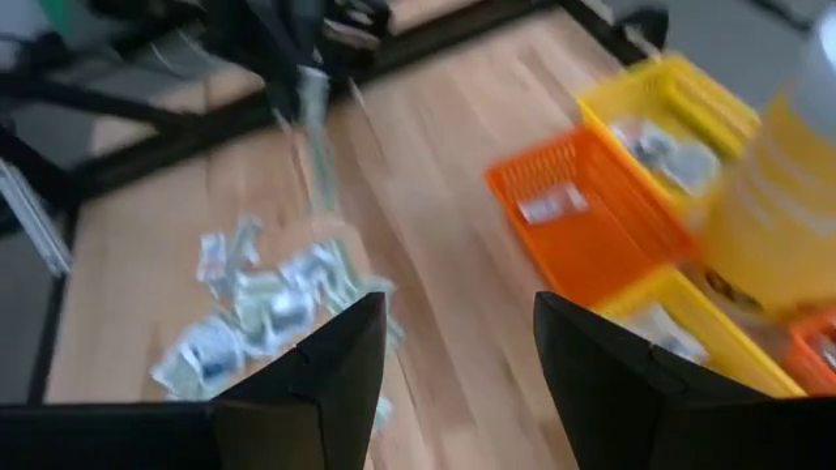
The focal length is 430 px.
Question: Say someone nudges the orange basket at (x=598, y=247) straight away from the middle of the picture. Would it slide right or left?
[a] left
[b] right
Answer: [b] right

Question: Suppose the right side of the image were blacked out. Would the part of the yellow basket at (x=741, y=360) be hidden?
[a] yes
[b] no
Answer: [a] yes

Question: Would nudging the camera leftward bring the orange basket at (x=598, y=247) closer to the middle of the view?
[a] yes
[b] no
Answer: [b] no

